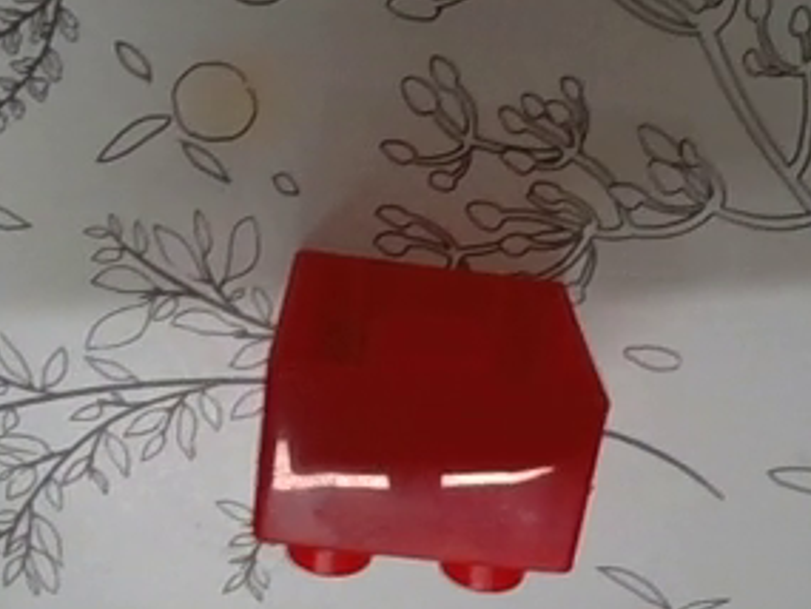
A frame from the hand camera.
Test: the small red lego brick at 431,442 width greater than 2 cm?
yes
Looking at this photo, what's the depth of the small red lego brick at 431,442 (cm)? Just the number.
10.1
